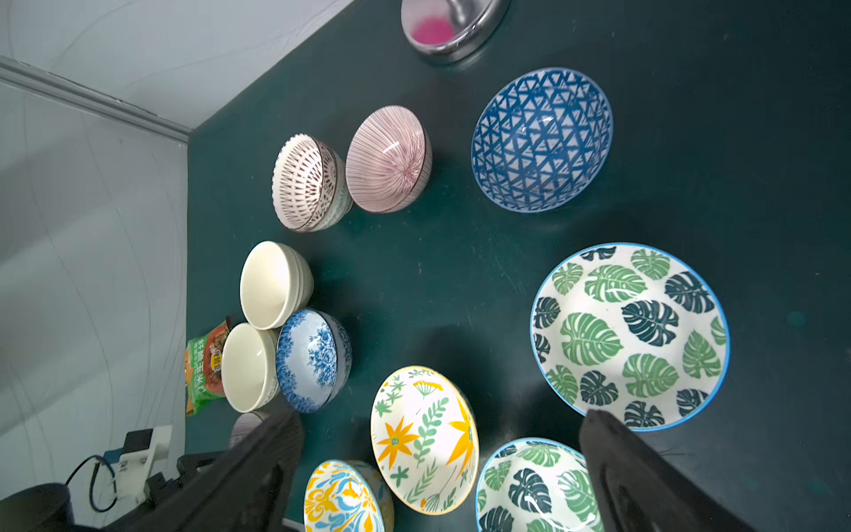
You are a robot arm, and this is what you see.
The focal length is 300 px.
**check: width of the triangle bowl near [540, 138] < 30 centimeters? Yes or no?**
yes

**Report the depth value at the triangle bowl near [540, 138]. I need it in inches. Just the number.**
11.4

